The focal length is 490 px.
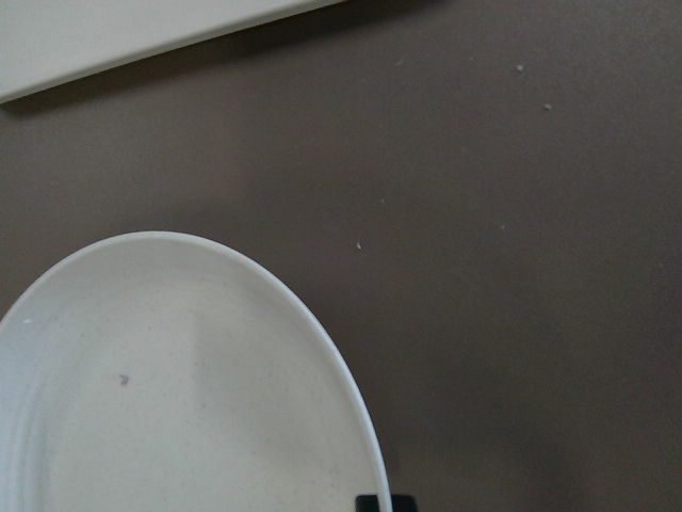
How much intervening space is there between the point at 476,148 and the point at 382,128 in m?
0.04

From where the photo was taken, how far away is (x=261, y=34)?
219 mm

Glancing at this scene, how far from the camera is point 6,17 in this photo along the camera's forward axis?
0.920 feet

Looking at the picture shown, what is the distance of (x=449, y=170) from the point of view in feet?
0.61

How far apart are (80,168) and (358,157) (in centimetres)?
15.1

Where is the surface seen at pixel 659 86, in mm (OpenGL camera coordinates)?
(105, 56, -163)

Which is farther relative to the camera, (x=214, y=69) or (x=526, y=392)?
(x=214, y=69)

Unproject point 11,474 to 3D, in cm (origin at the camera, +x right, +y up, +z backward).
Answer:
(-15.3, -10.2, -22.7)

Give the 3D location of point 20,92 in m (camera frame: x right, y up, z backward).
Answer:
(-0.175, 0.088, -0.266)

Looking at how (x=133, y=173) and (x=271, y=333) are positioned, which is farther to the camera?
(x=133, y=173)

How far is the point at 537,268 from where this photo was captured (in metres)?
0.17

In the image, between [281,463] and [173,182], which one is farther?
[173,182]

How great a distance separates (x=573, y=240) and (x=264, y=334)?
11.7 centimetres

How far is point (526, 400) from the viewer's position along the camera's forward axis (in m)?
0.17

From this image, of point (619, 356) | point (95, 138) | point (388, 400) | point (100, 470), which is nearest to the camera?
point (619, 356)

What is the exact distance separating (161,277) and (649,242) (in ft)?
0.59

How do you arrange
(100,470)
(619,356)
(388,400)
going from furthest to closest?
1. (100,470)
2. (388,400)
3. (619,356)

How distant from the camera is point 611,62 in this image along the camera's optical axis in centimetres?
16.9

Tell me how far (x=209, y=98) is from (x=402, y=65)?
9.1 cm

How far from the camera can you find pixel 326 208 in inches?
7.96

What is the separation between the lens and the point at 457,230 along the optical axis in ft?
0.60

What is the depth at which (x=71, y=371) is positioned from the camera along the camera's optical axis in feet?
0.73

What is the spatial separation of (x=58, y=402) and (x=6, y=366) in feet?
0.09
